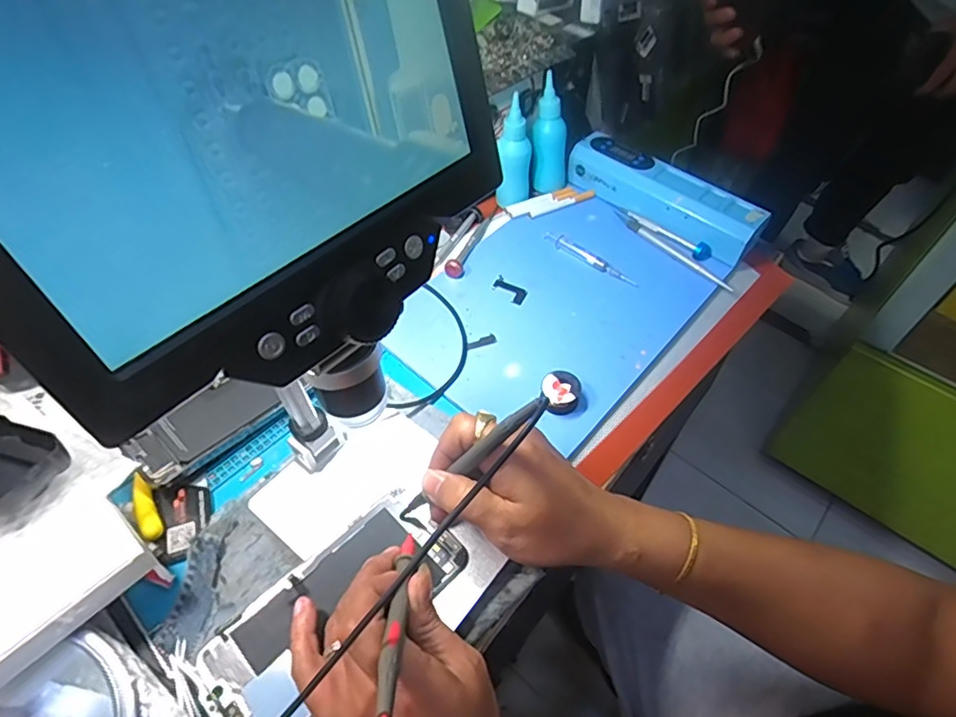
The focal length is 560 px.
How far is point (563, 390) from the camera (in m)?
0.434
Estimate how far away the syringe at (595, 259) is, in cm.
54.2
